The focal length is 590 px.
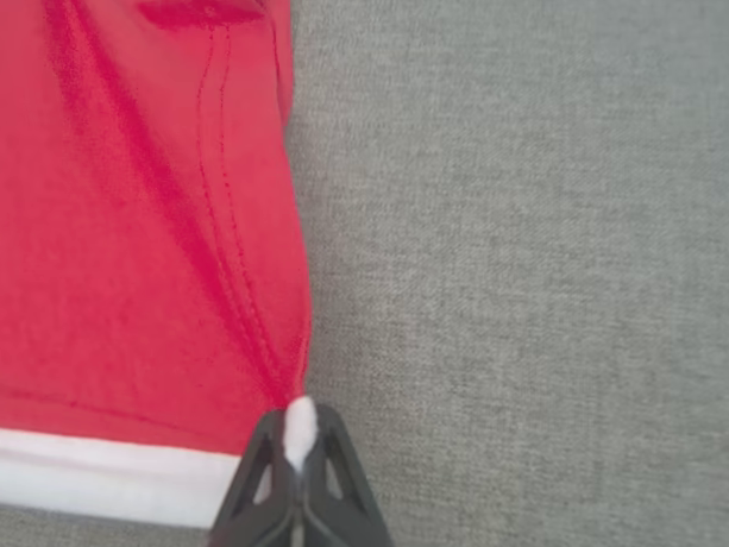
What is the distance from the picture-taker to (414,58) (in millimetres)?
161

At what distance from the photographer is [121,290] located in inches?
5.43

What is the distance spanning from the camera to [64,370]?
130mm

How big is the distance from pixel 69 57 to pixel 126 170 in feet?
0.14

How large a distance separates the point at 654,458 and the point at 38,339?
0.14 m

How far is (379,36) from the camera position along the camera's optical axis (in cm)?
16.6

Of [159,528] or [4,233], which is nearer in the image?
[159,528]

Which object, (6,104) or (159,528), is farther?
(6,104)

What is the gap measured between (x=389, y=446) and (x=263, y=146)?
0.08 metres

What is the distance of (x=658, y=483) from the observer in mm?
111

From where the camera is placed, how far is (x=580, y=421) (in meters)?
0.12

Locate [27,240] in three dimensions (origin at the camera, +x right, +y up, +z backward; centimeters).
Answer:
(-8.6, 0.9, -14.4)

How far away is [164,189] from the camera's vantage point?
146mm

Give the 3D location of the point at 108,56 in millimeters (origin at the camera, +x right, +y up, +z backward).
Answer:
(-70, 59, -162)

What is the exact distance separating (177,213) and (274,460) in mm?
78

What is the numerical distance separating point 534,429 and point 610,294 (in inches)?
1.29

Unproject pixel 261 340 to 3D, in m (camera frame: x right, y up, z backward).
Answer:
(-0.023, -0.015, -0.129)

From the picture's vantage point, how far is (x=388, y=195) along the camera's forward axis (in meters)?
0.14

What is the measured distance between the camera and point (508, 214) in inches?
5.46

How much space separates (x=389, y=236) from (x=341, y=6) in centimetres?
7.3
